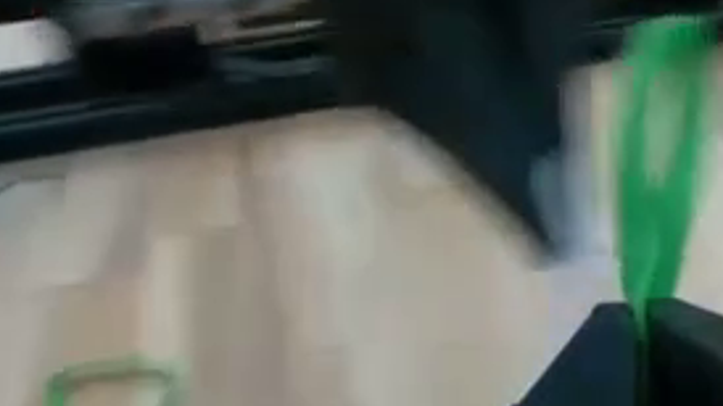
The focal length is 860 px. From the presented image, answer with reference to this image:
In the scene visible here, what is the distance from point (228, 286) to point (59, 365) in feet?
0.242

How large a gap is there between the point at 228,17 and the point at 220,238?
24.1cm

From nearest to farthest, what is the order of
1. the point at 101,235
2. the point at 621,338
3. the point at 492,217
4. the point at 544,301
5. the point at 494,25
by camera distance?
the point at 621,338 < the point at 494,25 < the point at 544,301 < the point at 492,217 < the point at 101,235

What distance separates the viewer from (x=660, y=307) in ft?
0.311

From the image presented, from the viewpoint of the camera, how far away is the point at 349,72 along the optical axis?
21.7cm

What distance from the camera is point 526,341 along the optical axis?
0.360 meters

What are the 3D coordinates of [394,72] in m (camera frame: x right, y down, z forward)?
(0.009, -0.031, 0.205)

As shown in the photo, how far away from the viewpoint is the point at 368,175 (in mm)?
470

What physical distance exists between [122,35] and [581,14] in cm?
10.6

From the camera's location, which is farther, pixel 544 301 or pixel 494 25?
pixel 544 301

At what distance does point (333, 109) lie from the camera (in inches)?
20.80

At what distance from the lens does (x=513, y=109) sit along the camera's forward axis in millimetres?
182

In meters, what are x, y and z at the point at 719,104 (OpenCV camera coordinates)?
(0.214, -0.060, 0.483)

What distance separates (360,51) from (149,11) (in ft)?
0.157

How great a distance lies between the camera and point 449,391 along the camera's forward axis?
13.59 inches

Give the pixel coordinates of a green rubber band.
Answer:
[660, 156]

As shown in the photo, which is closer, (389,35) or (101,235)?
(389,35)

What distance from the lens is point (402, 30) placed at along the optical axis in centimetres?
19.5
